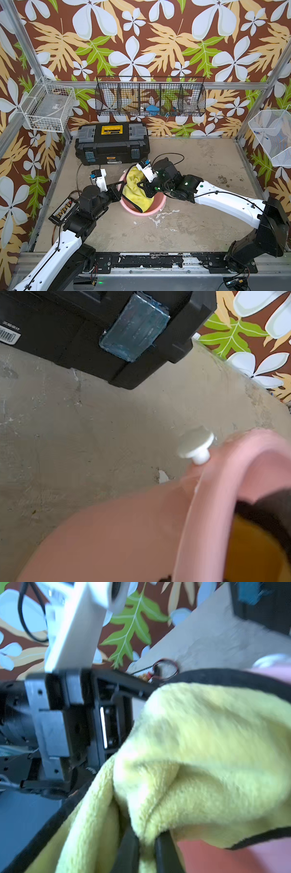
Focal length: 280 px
1. In this picture, how far from the camera is the point at 186,376? No need to be exact. Don't use digits.
Fifty-three centimetres
2. In this picture, how far from the camera is the point at 1,441? No need to be exact. Don't use digits.
Twenty-nine centimetres
3. In this picture, how far from the camera is the point at 41,518? No need to be exact. Don't use digits.
Twenty-eight centimetres
4. In this picture, how far from the camera is the point at 54,375? No need to be exact. Don't use digits.
Thirty-five centimetres
